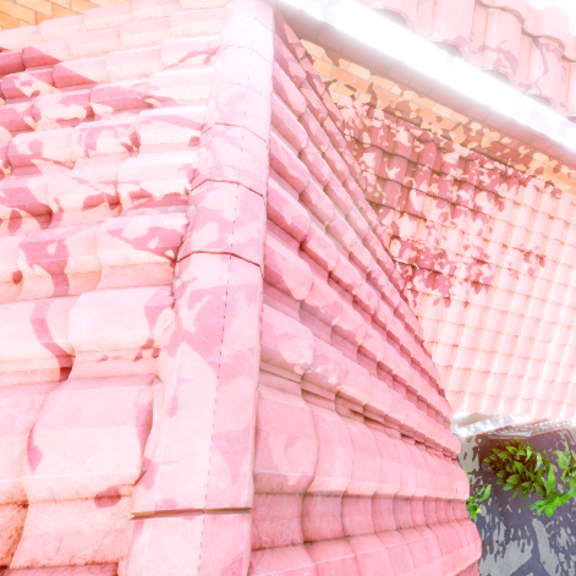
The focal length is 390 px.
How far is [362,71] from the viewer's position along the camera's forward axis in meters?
3.55

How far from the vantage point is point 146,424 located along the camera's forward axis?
132cm

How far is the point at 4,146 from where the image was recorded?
2.37 m

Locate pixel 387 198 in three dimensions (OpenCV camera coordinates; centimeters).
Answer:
(109, -97, 411)

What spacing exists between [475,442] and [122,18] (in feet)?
31.3

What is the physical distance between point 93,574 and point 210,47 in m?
2.66

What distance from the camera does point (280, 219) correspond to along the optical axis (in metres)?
2.11

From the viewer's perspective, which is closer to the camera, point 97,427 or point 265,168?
point 97,427

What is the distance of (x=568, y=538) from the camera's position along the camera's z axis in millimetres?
8698

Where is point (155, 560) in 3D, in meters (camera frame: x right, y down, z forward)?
(-0.34, 0.71, 1.10)

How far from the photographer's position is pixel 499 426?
25.0 ft

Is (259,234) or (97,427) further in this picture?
(259,234)

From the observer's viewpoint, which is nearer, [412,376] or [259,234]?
[259,234]

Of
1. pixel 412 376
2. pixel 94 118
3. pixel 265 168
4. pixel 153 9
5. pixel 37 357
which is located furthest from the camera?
pixel 412 376

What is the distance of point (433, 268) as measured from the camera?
4514 millimetres

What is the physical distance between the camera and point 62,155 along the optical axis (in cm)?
227

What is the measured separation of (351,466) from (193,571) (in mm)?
1021

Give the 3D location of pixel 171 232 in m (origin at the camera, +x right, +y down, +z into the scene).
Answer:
(-0.49, -0.24, 1.73)

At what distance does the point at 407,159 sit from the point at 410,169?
0.12m

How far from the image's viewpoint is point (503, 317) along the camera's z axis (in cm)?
501

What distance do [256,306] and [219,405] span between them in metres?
0.41

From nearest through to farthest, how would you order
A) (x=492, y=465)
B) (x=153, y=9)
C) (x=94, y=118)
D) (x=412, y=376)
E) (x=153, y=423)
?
(x=153, y=423) → (x=94, y=118) → (x=153, y=9) → (x=412, y=376) → (x=492, y=465)

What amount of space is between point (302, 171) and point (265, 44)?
89cm
